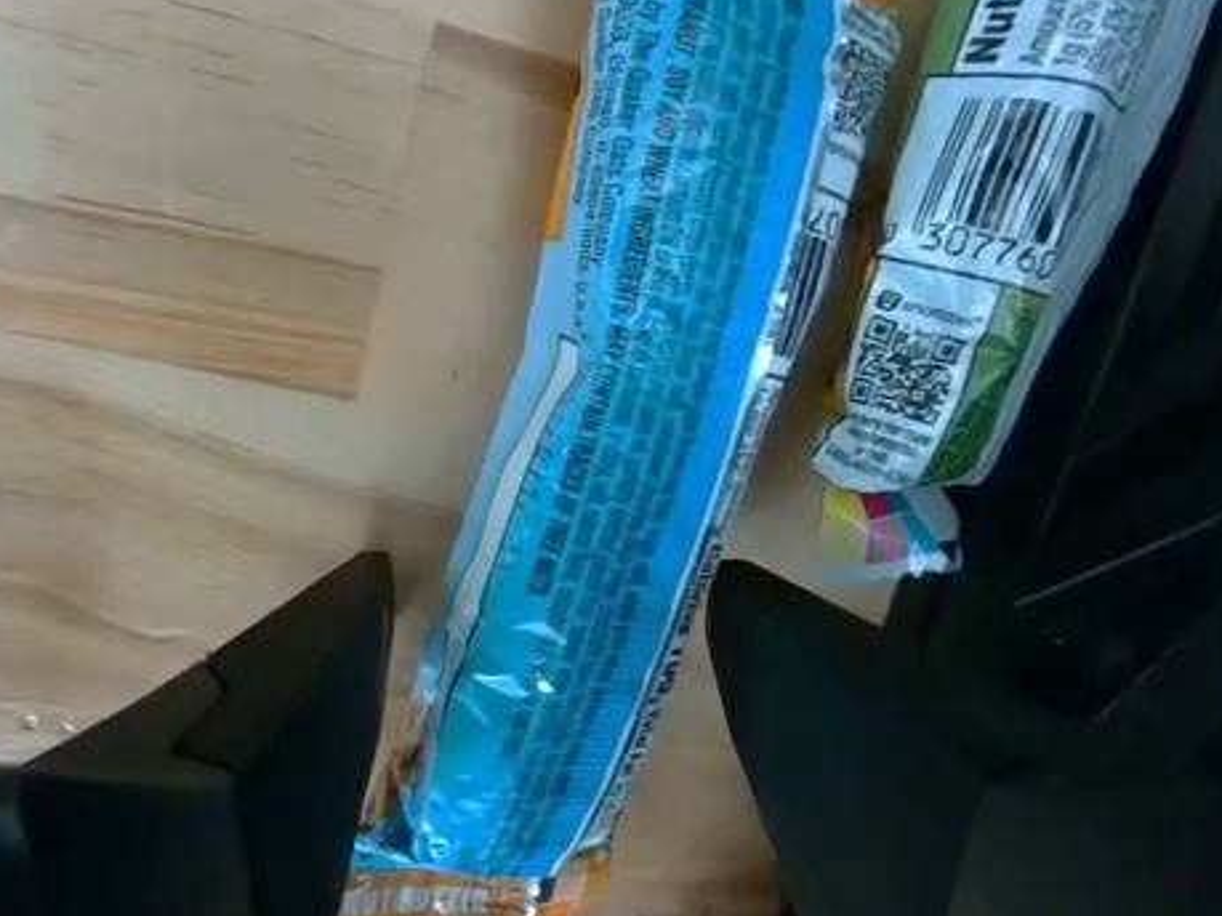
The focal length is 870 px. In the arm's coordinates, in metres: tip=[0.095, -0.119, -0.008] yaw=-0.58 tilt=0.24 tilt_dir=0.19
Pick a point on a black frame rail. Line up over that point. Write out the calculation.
Black frame rail: pixel (1202, 416)
Spot straight below the gripper: (567, 602)
Error right in the picture ≈ 0.078 m
Error up in the picture ≈ 0.024 m
Picture right, in the arm's axes = (cos(yaw), sin(yaw)) = (cos(-0.58), sin(-0.58)) = (0.836, -0.548)
Picture up, in the arm's axes = (-sin(yaw), cos(yaw)) = (0.548, 0.836)
Move = error right * picture right + error up * picture up = 0.078 * (0.836, -0.548) + 0.024 * (0.548, 0.836) = (0.078, -0.023) m
Goal = tip + move = (0.095, -0.119) + (0.078, -0.023) = (0.173, -0.142) m
Distance to move = sqrt(0.078^2 + (-0.023)^2) = 0.081 m
Lined up before the move (within 0.02 m)? 0.081 >= 0.02, so no
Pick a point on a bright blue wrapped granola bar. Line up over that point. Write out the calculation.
Bright blue wrapped granola bar: pixel (656, 395)
Spot straight below the gripper: (567, 602)
Error right in the picture ≈ 0.005 m
Error up in the picture ≈ 0.029 m
Picture right, in the arm's axes = (cos(yaw), sin(yaw)) = (cos(-0.58), sin(-0.58)) = (0.836, -0.548)
Picture up, in the arm's axes = (-sin(yaw), cos(yaw)) = (0.548, 0.836)
Move = error right * picture right + error up * picture up = 0.005 * (0.836, -0.548) + 0.029 * (0.548, 0.836) = (0.020, 0.022) m
Goal = tip + move = (0.095, -0.119) + (0.020, 0.022) = (0.115, -0.097) m
Distance to move = sqrt(0.020^2 + 0.022^2) = 0.030 m
Lined up before the move (within 0.02 m)? 0.030 >= 0.02, so no
